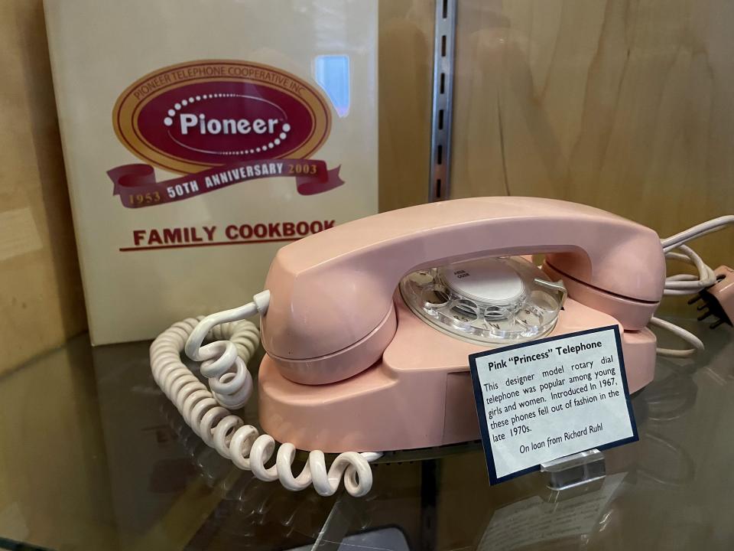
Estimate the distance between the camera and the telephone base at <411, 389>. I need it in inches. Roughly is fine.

15 in

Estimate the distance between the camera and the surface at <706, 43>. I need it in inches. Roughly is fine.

21 in

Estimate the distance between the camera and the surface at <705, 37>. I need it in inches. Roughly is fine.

21 in

